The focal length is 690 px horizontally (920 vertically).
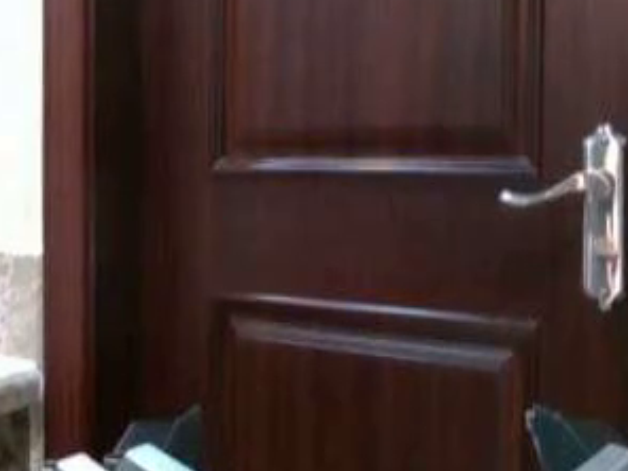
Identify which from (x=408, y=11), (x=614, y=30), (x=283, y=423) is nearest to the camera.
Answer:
(x=614, y=30)

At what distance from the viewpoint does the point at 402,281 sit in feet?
2.798

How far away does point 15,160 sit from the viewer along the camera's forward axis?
988mm

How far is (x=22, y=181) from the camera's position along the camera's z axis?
3.224 ft

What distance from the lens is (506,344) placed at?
0.800 meters

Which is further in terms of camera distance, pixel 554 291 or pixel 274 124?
pixel 274 124

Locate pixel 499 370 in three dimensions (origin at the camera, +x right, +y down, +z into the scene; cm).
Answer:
(21.6, 11.6, 80.4)

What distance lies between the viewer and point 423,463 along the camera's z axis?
84.9 cm

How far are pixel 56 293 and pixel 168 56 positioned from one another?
292 millimetres

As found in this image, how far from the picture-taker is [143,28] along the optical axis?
99.4 centimetres

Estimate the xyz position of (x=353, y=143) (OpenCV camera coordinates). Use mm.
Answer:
(49, -91, 875)

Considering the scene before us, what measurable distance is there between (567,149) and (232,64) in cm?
45.0

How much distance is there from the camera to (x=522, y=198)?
0.738 metres

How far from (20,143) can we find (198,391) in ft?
1.205

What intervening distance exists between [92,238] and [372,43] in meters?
0.420

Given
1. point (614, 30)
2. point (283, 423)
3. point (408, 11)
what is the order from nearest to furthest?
1. point (614, 30)
2. point (408, 11)
3. point (283, 423)

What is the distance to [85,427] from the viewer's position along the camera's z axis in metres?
0.936

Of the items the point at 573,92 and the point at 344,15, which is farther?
the point at 344,15

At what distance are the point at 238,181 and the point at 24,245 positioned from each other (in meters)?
0.311

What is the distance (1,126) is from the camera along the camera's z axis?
3.281ft

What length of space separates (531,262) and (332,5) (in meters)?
0.348

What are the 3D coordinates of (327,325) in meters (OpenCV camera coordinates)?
(0.017, 0.085, 0.898)
